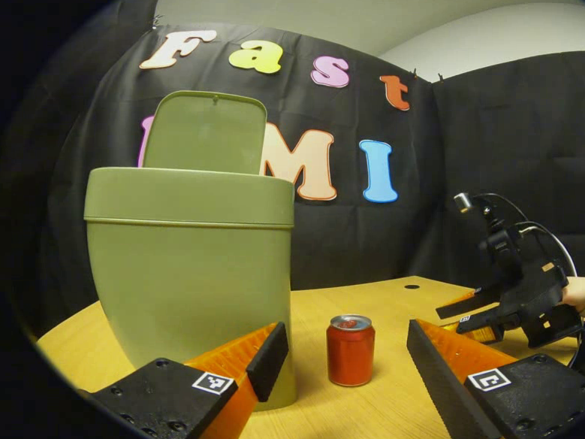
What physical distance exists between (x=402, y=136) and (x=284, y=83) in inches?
22.60

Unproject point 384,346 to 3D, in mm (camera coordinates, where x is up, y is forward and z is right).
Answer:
(-240, 324, 138)

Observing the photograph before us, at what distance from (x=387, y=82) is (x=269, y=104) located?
65.3 centimetres

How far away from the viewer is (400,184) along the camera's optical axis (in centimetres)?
89.7

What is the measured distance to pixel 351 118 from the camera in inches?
34.08

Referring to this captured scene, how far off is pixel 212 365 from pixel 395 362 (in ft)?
0.964

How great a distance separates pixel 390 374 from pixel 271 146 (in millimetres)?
754

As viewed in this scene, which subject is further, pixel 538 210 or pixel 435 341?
pixel 538 210

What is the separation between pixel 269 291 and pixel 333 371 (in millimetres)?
164

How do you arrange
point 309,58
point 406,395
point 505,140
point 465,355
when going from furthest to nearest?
point 309,58, point 505,140, point 406,395, point 465,355

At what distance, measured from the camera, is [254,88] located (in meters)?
0.756

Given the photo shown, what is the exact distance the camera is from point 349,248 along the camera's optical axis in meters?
0.819

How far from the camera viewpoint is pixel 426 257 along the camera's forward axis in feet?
2.964

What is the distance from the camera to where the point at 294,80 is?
0.810 meters

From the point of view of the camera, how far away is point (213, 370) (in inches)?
3.32

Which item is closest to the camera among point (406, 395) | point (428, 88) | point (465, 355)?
point (465, 355)

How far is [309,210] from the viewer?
0.787 meters

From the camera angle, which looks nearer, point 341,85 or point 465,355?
point 465,355

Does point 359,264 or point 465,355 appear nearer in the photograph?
point 465,355

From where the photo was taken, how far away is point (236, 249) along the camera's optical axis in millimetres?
156

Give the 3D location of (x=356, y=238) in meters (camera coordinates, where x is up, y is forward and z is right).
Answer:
(-0.078, 0.828, 0.225)

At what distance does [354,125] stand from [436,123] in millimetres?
522

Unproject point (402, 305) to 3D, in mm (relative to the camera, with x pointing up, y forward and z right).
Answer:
(-255, 532, 272)
